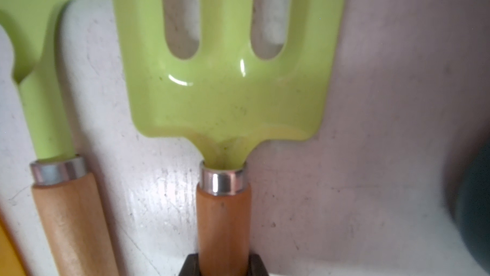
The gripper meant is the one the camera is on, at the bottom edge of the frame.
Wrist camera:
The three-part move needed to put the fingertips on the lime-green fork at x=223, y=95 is 0.00 m to the left, 0.08 m up and 0.01 m forward.
